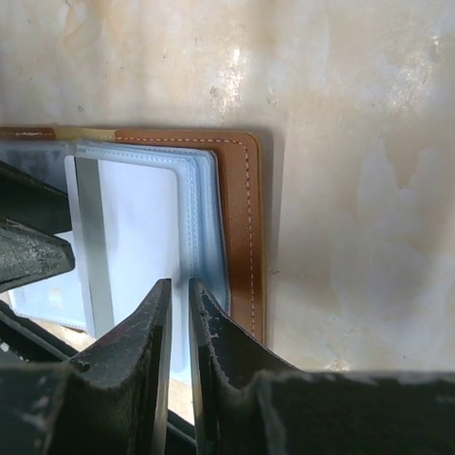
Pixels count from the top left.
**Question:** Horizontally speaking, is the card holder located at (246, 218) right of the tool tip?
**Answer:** Yes.

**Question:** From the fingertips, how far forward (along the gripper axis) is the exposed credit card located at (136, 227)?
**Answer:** Around 20 mm.

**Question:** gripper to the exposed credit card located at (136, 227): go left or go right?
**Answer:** Left.

